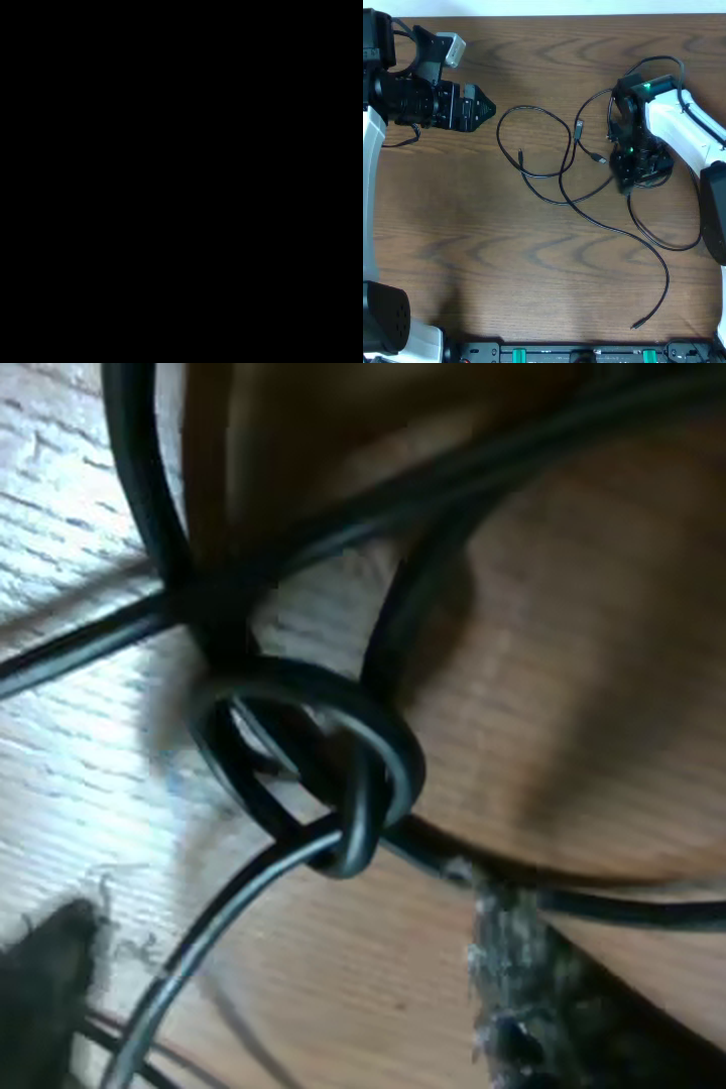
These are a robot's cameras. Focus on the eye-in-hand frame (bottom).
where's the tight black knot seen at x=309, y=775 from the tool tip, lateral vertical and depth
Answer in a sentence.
The hand-frame displacement from the fingertips to the tight black knot seen at x=309, y=775 is 0.6 cm to the right, 2.4 cm up and 1.3 cm forward.
